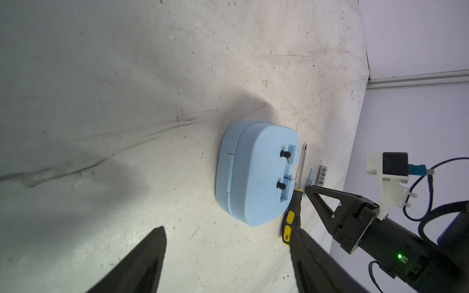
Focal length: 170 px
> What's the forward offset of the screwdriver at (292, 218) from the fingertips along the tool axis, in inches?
Approx. 4.8 inches
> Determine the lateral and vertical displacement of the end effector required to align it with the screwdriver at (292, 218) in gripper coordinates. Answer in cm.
9.8 centimeters right, 12.8 centimeters down
